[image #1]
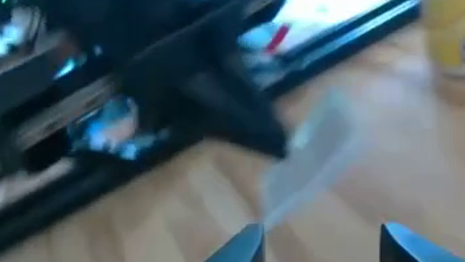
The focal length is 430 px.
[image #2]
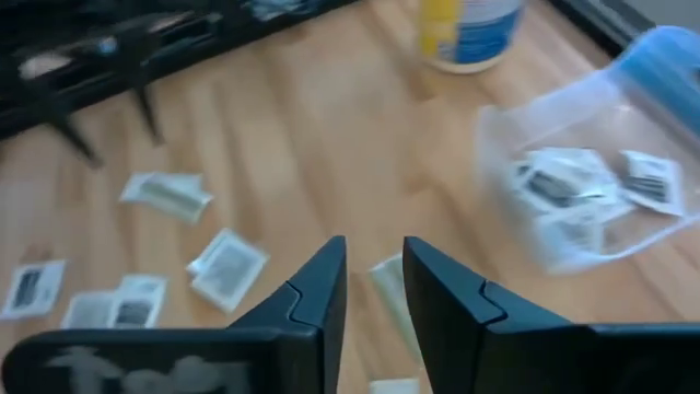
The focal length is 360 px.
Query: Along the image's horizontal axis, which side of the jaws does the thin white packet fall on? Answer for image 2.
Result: left
